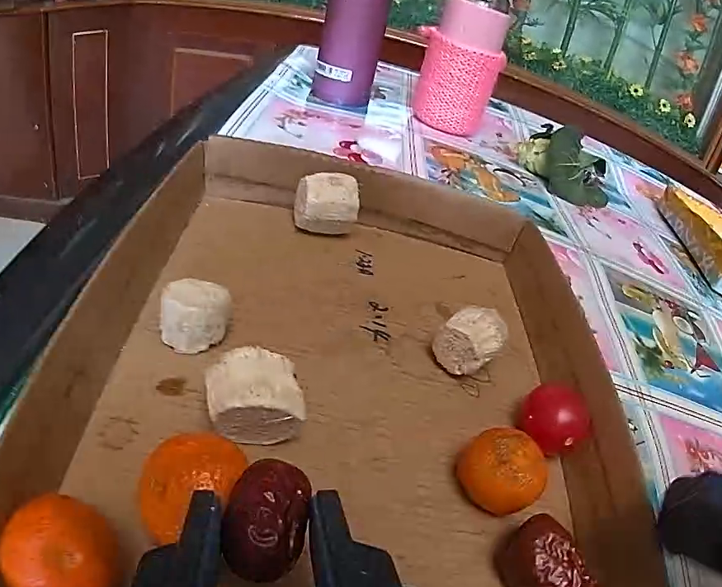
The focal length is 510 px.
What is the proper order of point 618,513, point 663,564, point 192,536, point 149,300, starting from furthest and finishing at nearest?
point 149,300, point 618,513, point 663,564, point 192,536

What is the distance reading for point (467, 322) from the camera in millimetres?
215

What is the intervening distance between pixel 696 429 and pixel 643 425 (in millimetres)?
56

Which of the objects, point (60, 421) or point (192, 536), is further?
point (60, 421)

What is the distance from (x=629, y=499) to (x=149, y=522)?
0.168 m

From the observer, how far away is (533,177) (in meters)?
0.497

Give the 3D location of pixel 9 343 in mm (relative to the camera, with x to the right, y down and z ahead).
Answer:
(-146, 17, 175)

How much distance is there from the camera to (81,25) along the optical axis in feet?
3.652

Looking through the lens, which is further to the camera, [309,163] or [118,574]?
[309,163]

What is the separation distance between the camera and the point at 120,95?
1.326 m

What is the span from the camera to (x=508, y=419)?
214 mm

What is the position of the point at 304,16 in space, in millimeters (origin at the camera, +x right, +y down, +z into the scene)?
(-113, -737, 1199)

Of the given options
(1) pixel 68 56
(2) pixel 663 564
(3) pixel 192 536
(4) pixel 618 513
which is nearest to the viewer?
(3) pixel 192 536

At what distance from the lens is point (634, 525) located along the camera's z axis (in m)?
0.153

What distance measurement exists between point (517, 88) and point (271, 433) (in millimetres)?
1369

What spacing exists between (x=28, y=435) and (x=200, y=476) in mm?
53

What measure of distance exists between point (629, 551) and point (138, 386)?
0.636ft

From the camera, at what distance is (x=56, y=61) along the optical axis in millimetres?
1134

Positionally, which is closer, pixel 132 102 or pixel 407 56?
pixel 407 56

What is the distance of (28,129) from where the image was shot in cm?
122.3

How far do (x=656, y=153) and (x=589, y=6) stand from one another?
474mm

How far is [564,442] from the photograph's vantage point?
7.51 inches

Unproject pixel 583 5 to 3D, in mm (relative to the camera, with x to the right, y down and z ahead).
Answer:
(687, -858, 1219)
